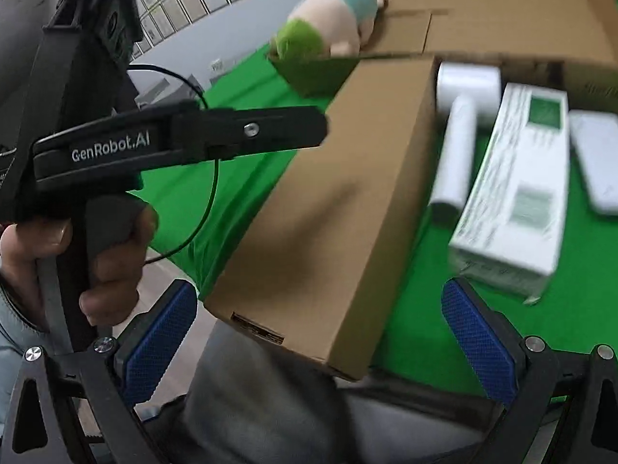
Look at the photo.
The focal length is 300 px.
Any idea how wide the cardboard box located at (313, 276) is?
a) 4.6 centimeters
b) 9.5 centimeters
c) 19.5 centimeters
b) 9.5 centimeters

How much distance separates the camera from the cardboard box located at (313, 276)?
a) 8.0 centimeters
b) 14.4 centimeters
b) 14.4 centimeters

